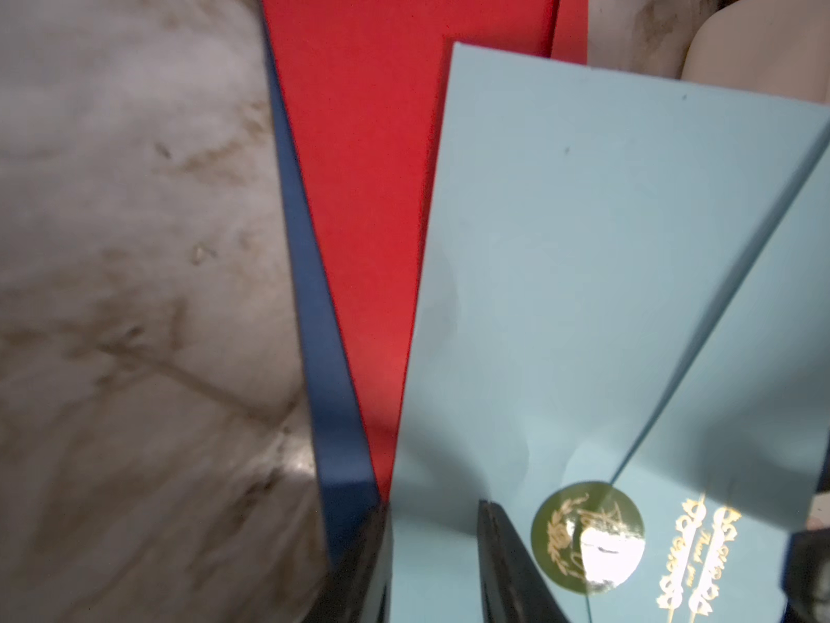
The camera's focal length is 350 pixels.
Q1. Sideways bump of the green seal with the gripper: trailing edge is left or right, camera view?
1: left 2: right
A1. 1

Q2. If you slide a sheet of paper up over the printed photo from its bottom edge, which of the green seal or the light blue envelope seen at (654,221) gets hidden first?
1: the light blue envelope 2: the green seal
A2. 2

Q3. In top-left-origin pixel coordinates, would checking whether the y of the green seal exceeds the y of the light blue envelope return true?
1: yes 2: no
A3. 1

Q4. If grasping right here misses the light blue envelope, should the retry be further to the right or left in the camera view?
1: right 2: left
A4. 1

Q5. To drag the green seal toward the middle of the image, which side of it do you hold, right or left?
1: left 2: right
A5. 1

